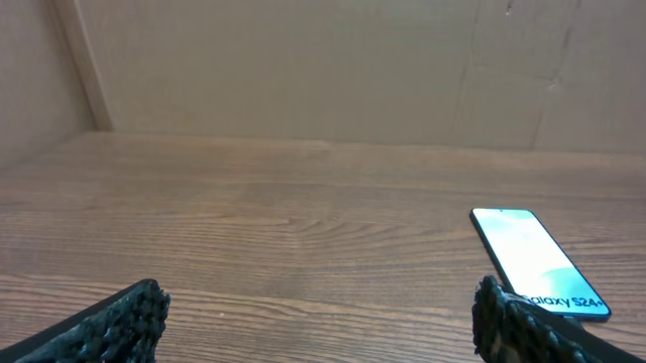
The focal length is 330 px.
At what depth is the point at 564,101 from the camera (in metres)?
0.553

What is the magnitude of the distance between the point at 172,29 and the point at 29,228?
38.0 cm

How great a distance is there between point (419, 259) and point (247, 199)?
0.785ft

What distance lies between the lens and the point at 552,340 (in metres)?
0.065

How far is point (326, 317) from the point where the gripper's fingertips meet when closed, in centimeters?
21.1

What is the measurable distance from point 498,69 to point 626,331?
1.355 ft

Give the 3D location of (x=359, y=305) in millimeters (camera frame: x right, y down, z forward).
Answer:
(33, 112, 298)

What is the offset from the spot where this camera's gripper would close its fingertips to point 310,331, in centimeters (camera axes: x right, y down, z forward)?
(-1.0, 9.2, 18.1)

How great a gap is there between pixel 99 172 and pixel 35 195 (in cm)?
8.5

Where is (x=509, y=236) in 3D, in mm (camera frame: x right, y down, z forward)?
(210, 62, 369)

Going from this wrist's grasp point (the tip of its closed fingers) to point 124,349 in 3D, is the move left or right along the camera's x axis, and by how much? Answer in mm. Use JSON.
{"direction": "left", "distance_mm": 49}

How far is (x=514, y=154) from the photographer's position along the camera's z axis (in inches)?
22.62

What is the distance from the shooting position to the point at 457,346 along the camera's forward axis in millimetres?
263

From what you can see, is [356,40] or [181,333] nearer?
[181,333]

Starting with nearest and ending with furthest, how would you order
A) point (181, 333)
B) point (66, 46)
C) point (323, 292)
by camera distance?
point (181, 333)
point (323, 292)
point (66, 46)

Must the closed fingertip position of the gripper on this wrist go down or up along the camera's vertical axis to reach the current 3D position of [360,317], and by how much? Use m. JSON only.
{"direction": "down", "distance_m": 0.085}

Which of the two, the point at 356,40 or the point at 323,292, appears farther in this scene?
the point at 356,40

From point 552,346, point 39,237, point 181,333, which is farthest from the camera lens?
point 39,237

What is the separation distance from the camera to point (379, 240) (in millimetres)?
377

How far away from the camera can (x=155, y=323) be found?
3.63 inches

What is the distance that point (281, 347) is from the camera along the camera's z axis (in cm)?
26.3

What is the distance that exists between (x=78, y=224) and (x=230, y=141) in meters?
0.290

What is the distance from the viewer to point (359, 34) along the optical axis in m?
0.539

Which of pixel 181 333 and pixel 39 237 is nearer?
pixel 181 333

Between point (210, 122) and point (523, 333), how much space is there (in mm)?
651

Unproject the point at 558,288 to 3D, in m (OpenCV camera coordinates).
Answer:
(0.219, 0.100, 0.302)

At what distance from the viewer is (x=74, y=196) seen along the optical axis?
1.518 ft
